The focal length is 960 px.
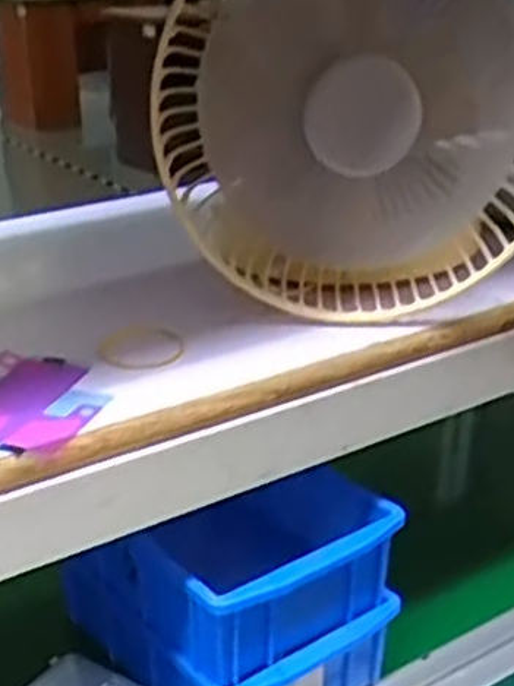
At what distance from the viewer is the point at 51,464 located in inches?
15.09

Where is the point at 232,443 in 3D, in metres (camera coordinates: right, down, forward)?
(-0.012, 0.047, 0.445)

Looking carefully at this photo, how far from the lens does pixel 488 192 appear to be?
0.506 m

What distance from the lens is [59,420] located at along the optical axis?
402mm

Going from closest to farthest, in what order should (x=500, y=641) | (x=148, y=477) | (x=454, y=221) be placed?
(x=148, y=477) → (x=454, y=221) → (x=500, y=641)

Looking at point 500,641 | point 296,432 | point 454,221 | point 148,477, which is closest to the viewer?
point 148,477

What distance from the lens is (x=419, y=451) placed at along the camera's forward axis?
1083mm

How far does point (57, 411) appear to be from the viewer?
0.408 metres

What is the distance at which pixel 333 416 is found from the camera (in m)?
0.479

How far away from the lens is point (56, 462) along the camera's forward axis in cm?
38.4

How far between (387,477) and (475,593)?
6.47 inches

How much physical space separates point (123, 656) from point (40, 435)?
236mm

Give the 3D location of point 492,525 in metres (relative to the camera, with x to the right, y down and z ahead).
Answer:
(0.257, 0.200, 1.047)

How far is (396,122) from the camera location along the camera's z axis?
1.492ft

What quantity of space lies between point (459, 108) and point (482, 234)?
0.219 feet

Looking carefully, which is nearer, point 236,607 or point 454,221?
point 236,607

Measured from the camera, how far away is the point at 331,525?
555 millimetres

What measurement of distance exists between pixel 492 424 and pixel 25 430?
0.701 metres

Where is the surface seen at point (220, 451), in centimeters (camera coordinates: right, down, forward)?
(-1.7, 5.0, 44.2)

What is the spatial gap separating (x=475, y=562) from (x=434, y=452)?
13.5cm

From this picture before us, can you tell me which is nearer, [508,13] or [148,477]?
[148,477]

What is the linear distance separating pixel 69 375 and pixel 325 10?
0.209 metres
